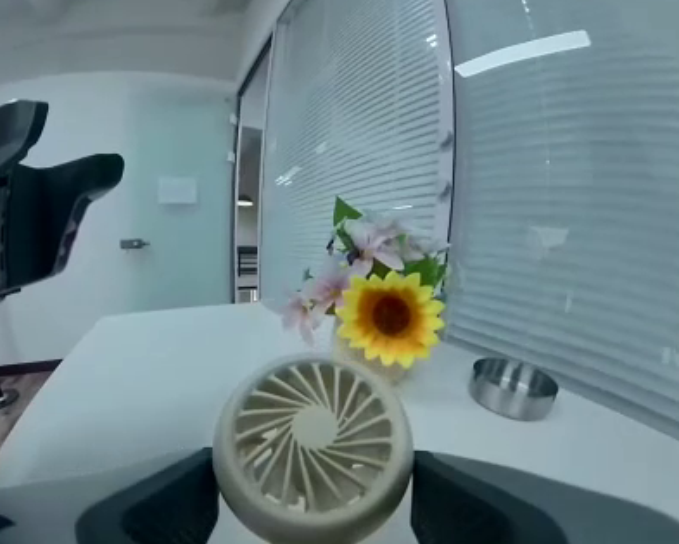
closer to camera (pixel [527, 328] vs pixel [353, 232]):
Pixel [353, 232]
pixel [356, 303] z-depth:
23.2 centimetres
pixel [434, 385] distance to camera:
28.2 centimetres
lens-to-pixel [194, 101] distance:
181.0 centimetres
pixel [441, 109] depth estimate:
47.0 centimetres
direct distance pixel [356, 303]–pixel [128, 156]:
228.0 centimetres
